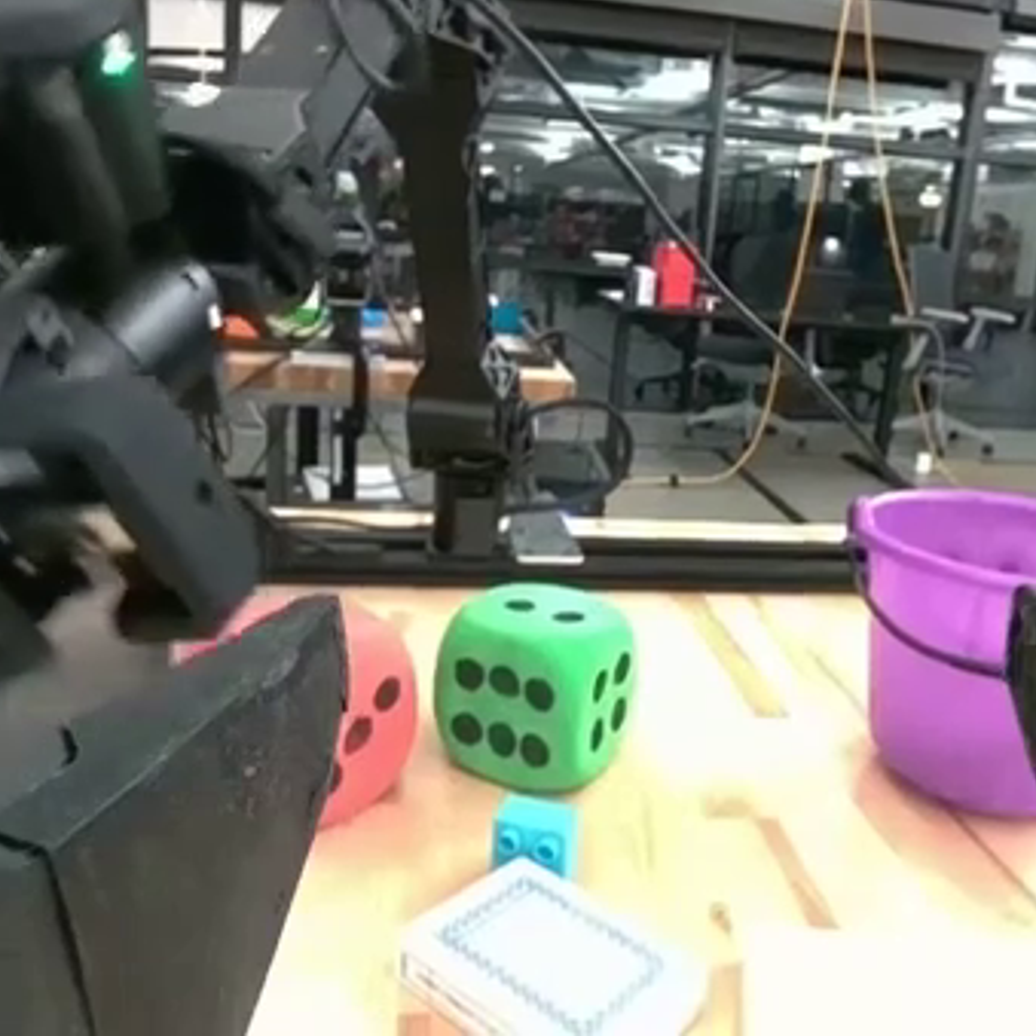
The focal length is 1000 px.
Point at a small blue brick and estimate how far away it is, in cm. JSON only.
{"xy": [536, 823], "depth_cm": 39.6}
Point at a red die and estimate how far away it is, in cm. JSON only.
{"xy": [380, 719], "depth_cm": 44.6}
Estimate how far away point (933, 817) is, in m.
0.484
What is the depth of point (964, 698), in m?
0.458
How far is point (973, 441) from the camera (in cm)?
493.0
